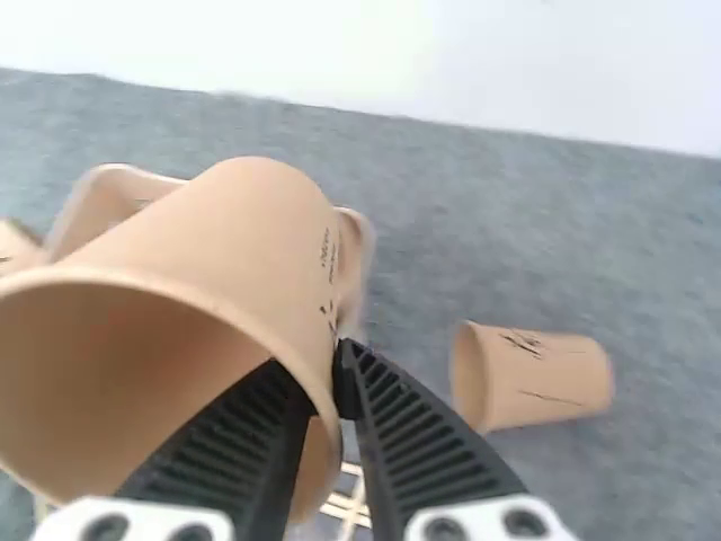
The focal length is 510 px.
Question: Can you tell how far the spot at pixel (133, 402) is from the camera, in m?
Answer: Around 0.151 metres

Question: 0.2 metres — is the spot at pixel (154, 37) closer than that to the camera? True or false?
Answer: False

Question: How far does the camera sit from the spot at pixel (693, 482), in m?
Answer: Around 0.345 metres

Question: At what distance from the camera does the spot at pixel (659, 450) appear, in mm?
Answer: Around 355 millimetres

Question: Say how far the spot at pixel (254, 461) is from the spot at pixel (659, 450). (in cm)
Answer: Around 35.7 centimetres

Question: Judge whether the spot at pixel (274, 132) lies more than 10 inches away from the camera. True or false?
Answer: True

